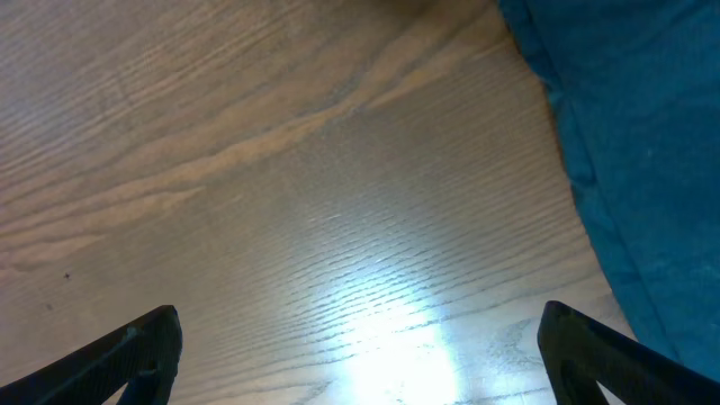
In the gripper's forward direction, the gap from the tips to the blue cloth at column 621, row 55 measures 16 centimeters.
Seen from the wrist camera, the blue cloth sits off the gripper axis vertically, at 6 centimeters up.
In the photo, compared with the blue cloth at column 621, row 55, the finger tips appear lower.
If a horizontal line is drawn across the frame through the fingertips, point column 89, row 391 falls below it.
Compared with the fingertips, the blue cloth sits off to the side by 16 centimeters to the right.
